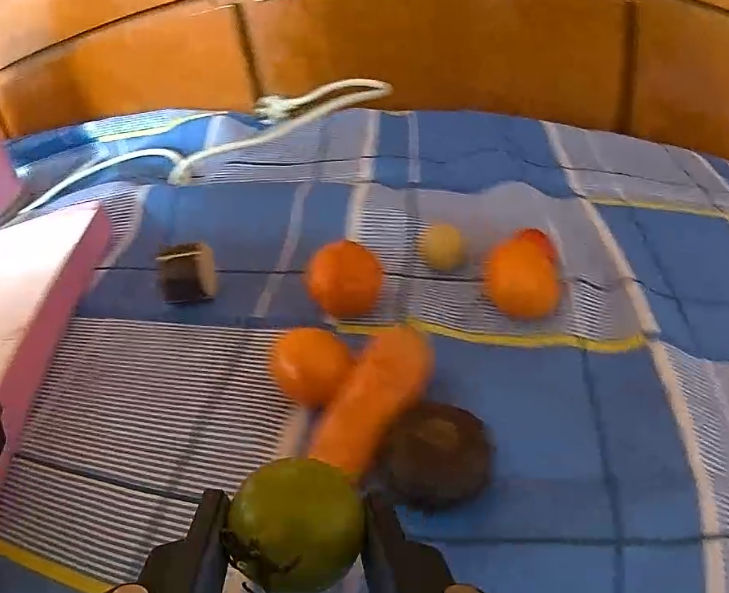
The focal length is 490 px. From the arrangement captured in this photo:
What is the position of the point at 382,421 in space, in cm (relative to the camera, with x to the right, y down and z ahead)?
(0.7, 4.6, 17.9)

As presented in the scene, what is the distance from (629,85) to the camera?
432 mm

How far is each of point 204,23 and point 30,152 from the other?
289mm

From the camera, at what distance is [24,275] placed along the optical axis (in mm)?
315

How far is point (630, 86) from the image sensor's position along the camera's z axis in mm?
432

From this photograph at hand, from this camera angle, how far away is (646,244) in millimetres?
295

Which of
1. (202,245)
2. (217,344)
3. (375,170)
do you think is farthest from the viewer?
(375,170)

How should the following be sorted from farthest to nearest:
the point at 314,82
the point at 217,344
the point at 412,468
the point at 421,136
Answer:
the point at 314,82 → the point at 421,136 → the point at 217,344 → the point at 412,468

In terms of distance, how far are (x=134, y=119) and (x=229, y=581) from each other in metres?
0.521

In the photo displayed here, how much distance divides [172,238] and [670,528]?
0.339 meters

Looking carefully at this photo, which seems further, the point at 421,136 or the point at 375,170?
the point at 421,136

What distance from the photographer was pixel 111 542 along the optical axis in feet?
0.503

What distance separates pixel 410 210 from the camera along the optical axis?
33.3cm

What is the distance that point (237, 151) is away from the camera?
0.435 metres

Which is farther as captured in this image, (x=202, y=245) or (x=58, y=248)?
(x=58, y=248)

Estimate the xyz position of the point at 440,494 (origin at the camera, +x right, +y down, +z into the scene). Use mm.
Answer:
(27, 65, 155)

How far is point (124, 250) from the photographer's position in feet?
1.086

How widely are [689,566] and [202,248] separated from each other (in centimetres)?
27.8

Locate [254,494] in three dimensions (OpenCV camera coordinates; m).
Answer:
(-0.024, 0.043, 0.099)

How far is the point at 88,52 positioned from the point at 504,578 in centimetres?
62.4

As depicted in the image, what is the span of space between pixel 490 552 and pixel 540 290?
0.424 ft

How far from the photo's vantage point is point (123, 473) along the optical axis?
18.0cm

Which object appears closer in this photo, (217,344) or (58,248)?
(217,344)
